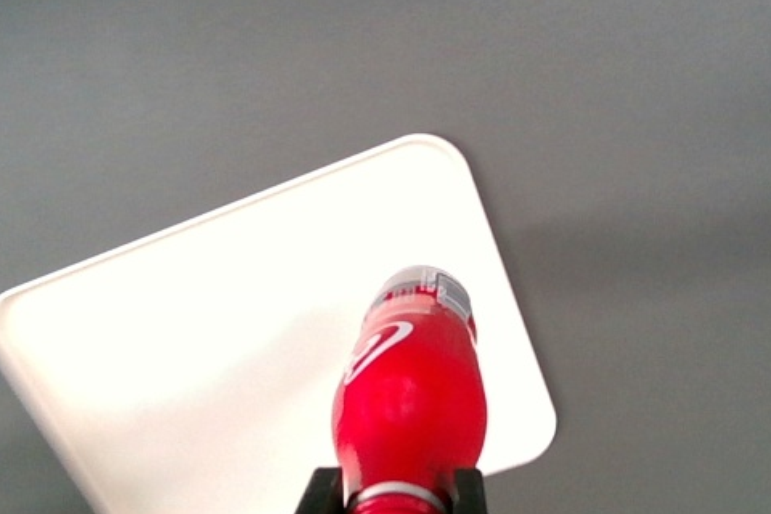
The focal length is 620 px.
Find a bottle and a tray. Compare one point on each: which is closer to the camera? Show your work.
Bottle: at (407, 395), depth ≈ 16.1 cm
Tray: at (211, 352), depth ≈ 44.8 cm
Compare the depths: 16.1 < 44.8
Answer: bottle
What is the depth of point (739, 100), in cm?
40.3
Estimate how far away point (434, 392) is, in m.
0.164
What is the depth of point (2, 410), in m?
0.460
